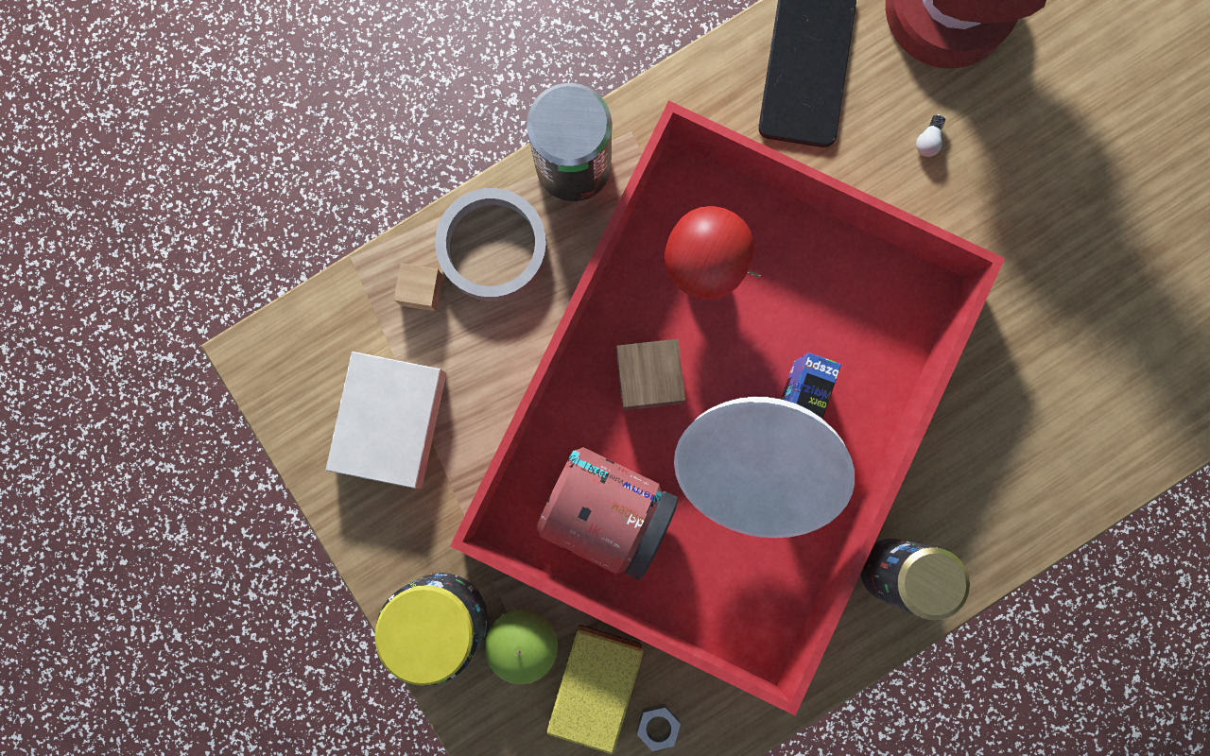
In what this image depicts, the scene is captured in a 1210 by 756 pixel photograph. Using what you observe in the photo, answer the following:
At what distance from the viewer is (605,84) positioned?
1.944 meters

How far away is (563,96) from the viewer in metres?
0.880

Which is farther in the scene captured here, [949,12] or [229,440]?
[229,440]

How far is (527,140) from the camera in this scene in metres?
1.935

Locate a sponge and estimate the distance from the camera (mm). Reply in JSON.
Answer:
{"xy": [596, 689], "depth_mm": 924}

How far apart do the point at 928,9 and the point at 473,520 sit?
577 millimetres

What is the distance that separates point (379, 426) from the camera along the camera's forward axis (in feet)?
3.094

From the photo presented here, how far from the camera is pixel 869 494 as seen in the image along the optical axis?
0.957 metres

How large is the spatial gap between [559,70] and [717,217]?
1147mm

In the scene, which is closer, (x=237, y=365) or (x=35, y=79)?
(x=237, y=365)

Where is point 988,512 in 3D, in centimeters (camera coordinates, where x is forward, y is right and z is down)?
(97.3, 32.7, 11.5)

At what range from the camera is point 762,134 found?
99.7cm

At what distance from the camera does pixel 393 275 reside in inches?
39.03

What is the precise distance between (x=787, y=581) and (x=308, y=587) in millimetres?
1122

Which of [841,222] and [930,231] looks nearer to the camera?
[930,231]

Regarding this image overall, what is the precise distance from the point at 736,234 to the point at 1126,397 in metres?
0.383

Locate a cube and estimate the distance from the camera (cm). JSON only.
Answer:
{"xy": [418, 286], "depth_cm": 95.8}

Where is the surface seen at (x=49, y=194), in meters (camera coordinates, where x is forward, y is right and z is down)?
(1.928, -0.940, -0.311)

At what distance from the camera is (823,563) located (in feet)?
3.171
